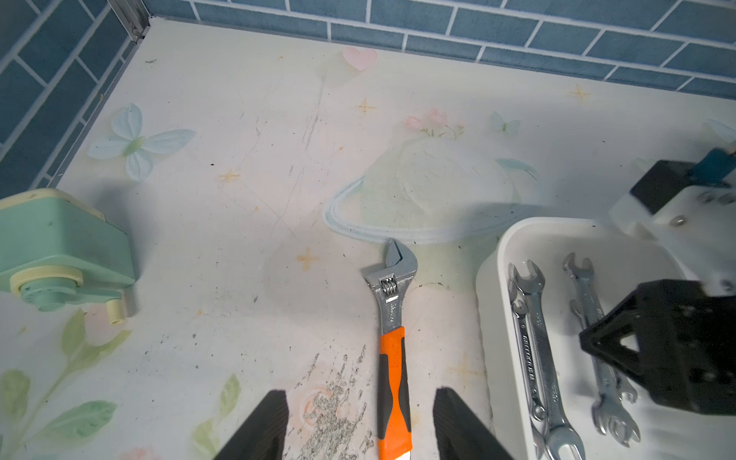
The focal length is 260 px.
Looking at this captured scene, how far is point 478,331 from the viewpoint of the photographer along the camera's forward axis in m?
0.256

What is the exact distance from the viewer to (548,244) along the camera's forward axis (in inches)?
10.00

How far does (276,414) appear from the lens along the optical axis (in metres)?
0.081

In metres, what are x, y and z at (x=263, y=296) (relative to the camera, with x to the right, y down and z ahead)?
(-0.096, 0.048, 0.257)

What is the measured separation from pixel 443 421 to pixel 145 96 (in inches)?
18.43

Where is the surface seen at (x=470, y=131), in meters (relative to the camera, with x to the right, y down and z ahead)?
(0.149, -0.143, 0.348)

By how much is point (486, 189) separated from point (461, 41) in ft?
0.847

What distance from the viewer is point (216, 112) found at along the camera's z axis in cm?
33.8

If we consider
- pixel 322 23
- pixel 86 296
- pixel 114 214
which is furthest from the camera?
pixel 322 23

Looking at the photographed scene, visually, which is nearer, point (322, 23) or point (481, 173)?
point (481, 173)

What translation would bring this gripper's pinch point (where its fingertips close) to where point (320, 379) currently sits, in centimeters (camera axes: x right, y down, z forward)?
(-3.6, 6.4, 13.9)

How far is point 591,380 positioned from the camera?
24.5 centimetres

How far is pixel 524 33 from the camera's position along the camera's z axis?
391mm

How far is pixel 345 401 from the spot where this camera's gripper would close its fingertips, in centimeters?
15.6

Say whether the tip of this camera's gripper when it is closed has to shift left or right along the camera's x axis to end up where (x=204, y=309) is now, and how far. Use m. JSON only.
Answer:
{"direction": "left", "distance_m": 0.150}

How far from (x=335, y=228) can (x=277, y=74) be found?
0.243 m

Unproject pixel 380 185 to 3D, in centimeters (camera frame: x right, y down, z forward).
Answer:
(2.5, -6.6, 31.0)

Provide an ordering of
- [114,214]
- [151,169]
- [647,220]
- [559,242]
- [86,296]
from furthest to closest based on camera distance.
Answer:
[151,169], [114,214], [559,242], [86,296], [647,220]

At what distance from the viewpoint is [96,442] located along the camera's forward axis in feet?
0.684

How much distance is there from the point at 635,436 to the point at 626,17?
0.489 m

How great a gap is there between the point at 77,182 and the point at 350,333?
34.3 centimetres

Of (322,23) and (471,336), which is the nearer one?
(471,336)

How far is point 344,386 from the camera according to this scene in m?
0.233

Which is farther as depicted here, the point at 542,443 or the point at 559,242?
the point at 559,242

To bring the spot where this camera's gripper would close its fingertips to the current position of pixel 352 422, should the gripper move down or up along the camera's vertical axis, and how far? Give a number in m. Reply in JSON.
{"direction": "down", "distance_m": 0.093}

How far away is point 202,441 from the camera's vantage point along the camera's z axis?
0.699 ft

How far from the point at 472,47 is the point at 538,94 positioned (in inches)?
5.00
